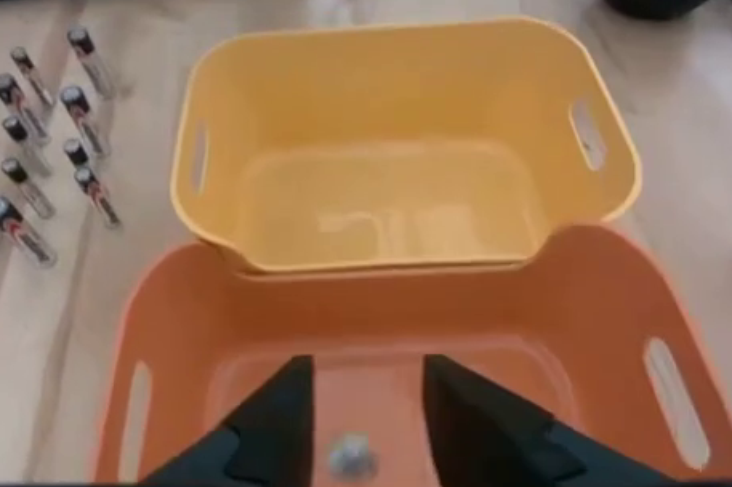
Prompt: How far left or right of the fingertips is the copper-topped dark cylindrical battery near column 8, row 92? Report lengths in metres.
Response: left by 0.205 m

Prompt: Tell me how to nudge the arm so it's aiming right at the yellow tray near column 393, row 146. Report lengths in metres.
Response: right by 0.036 m, then up by 0.024 m

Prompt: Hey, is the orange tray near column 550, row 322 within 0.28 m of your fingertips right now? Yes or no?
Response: yes

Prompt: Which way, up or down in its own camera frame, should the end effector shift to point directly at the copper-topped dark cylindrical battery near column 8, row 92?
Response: up

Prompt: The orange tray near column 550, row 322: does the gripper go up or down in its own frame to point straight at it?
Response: down

